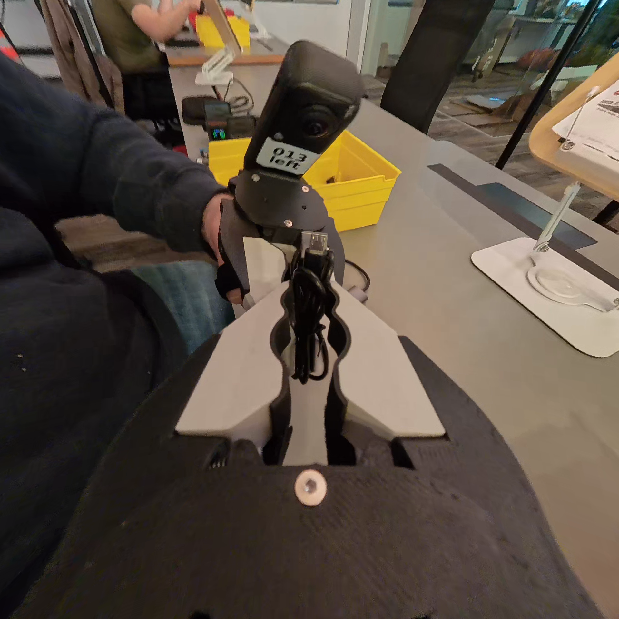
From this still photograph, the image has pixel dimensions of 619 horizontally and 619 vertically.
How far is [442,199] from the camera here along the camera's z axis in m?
0.587

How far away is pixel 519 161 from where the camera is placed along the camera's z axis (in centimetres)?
245.3

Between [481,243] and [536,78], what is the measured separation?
4200 mm

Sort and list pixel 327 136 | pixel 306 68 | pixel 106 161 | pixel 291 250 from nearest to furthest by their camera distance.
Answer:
pixel 306 68
pixel 327 136
pixel 291 250
pixel 106 161

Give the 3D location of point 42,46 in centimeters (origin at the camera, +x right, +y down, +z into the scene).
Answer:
(-253.3, -249.3, 246.0)

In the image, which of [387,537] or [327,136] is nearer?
[387,537]

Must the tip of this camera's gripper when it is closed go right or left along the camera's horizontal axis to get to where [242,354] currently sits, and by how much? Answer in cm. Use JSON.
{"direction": "left", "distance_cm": 2.2}

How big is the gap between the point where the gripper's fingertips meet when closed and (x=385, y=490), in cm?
11.5

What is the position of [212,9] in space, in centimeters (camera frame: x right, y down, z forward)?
(-39.2, -121.6, 105.2)

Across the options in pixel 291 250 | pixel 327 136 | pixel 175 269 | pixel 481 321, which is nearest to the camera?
pixel 327 136

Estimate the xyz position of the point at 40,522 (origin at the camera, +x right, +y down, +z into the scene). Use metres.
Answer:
(-0.172, 0.136, 0.166)

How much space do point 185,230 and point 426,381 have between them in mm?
273

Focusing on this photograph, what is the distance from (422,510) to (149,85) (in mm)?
2464

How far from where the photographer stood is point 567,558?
0.710 ft

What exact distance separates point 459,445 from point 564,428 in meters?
0.342

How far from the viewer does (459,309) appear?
386 millimetres

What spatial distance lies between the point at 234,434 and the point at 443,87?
1.432 meters

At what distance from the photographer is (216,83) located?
117.0 centimetres

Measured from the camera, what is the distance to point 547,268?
1.434 ft

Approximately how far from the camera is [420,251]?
0.467 metres

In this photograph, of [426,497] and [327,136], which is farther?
[327,136]

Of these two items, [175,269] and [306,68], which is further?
[175,269]

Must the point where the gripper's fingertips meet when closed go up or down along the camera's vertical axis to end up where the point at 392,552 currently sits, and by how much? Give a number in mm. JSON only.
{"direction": "down", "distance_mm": 54}

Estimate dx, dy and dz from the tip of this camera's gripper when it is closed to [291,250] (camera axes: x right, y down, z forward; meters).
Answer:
(-0.014, -0.030, 0.047)

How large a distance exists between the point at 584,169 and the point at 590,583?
1.373ft

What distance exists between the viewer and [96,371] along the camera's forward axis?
219 mm

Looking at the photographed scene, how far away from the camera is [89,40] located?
1.230 m
